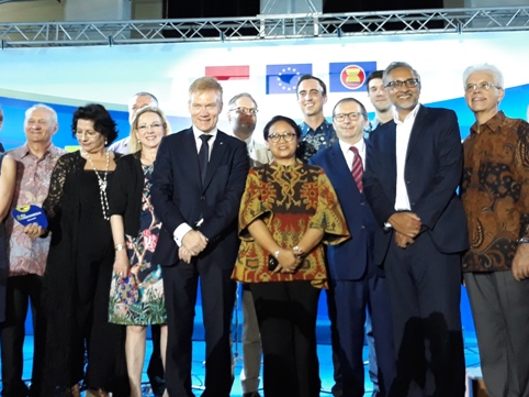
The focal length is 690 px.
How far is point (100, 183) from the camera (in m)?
3.742
